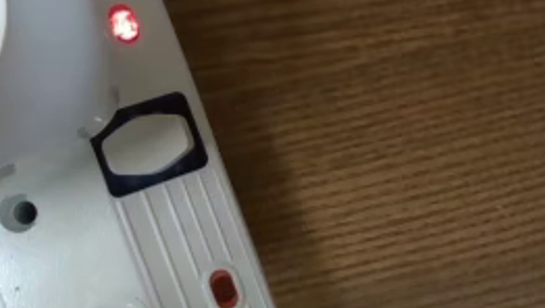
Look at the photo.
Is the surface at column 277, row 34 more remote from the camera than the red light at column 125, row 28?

yes

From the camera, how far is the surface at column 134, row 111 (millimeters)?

123

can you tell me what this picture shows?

a close-up of part of a white device with a glowing red light and a dark-framed button, sitting on a brown wood-grain surface.

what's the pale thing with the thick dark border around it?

looks like a push button

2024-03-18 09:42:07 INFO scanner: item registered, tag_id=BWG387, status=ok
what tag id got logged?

BWG387

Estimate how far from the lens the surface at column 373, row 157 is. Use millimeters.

153

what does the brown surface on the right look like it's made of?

wood, or something wood-grained

